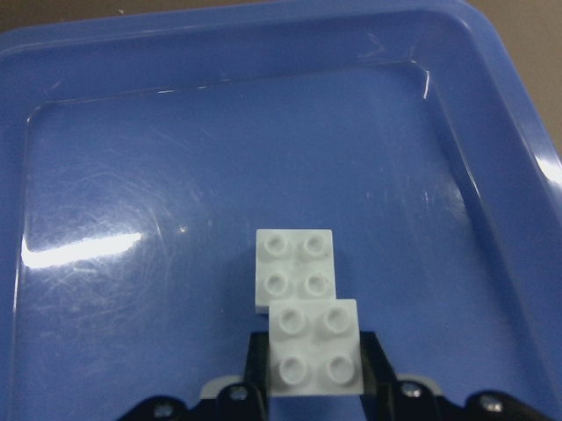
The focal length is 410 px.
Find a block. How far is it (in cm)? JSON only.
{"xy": [314, 355], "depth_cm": 14.3}
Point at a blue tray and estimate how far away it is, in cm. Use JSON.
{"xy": [162, 136], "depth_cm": 21.1}
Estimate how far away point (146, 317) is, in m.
0.17
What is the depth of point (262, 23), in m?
0.20
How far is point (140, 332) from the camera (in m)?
0.17
